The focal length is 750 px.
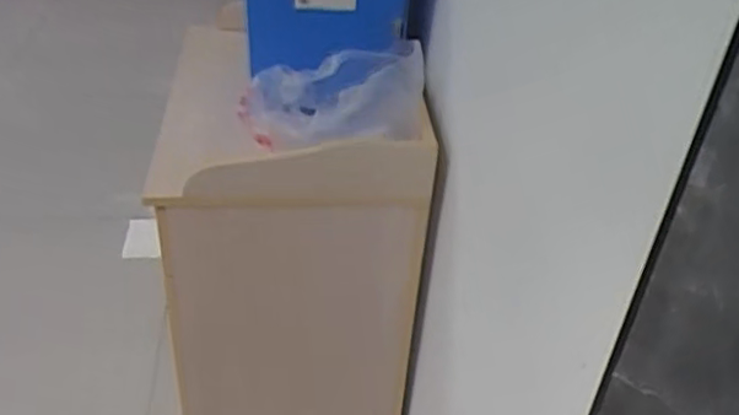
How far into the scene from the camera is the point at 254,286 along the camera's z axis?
3.785ft

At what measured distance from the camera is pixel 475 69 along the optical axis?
92.1 centimetres

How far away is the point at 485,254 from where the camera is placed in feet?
3.456

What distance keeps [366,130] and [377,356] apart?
1.651 feet

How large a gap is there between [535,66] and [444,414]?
2.092 feet

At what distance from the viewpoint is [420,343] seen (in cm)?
121.6

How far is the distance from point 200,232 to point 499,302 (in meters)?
0.451

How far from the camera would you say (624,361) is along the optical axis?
18.69 inches

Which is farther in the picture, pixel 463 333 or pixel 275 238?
pixel 463 333

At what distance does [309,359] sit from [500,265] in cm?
42.1

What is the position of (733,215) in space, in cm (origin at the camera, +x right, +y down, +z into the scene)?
(17.7, 0.4, 36.3)

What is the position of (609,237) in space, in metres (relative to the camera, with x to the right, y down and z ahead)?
(0.330, 0.041, 1.027)

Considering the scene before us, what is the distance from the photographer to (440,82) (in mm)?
946

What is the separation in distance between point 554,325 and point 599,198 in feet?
0.809

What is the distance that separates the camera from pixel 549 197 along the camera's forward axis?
97.9 centimetres

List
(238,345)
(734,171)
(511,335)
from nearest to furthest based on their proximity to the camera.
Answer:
(734,171) < (511,335) < (238,345)

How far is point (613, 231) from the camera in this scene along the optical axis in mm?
1019

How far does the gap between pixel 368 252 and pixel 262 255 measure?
156 mm

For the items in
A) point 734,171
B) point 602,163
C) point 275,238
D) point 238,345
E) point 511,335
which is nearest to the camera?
point 734,171

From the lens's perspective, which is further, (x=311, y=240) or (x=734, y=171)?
(x=311, y=240)

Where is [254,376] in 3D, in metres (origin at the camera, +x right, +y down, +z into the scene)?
(-0.208, 0.306, 1.353)

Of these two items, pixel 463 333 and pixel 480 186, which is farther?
pixel 463 333

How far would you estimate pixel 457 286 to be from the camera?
1.117 meters
